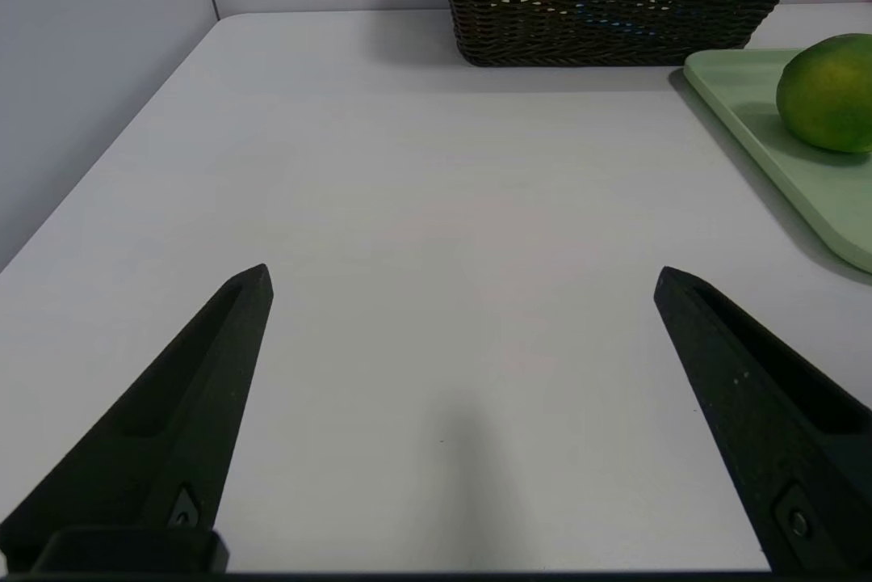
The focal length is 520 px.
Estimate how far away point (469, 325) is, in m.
0.235
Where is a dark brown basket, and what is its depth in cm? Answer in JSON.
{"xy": [517, 33], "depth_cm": 41.2}
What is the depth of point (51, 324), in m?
0.243
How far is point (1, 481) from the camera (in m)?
0.188
